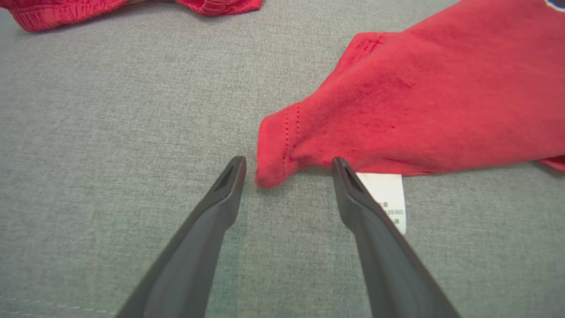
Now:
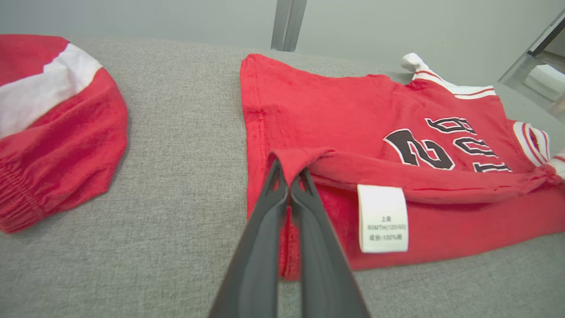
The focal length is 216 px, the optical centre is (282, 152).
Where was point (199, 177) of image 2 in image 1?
[322, 13]
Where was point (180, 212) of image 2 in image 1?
[312, 26]
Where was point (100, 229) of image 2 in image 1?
[258, 25]
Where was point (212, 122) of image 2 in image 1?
out of view
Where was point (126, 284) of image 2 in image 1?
[280, 51]
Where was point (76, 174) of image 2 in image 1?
out of view
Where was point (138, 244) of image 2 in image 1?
[285, 36]
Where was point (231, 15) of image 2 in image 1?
out of view
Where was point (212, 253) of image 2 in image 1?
[338, 49]
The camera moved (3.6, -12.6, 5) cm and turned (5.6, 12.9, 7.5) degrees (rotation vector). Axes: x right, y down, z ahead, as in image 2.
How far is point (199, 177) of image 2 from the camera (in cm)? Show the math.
In image 1: (322, 13)
Lens distortion: small
With the camera's turn undone = (322, 13) rotated by (-5.6, -12.9, -7.5) degrees = (256, 41)
Disparity in y = 41 - 177 = -136 px
Pixels from centre = 41 - 152 = -111 px
Depth = (focal length × move down - pixels from centre × move ahead) / disparity = (216 × (-12.6) - (-111) × 5) / (-136) = (-2721.6 - (-555)) / (-136) = -2166.6 / (-136) = 15.9 cm
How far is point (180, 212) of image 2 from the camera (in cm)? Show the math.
In image 1: (312, 26)
Lens distortion: small
With the camera's turn undone = (312, 26) rotated by (-5.6, -12.9, -7.5) degrees = (248, 53)
Disparity in y = 53 - 212 = -159 px
Pixels from centre = 53 - 152 = -99 px
Depth = (focal length × move down - pixels from centre × move ahead) / disparity = (216 × (-12.6) - (-99) × 5) / (-159) = (-2721.6 - (-495)) / (-159) = -2226.6 / (-159) = 14.0 cm
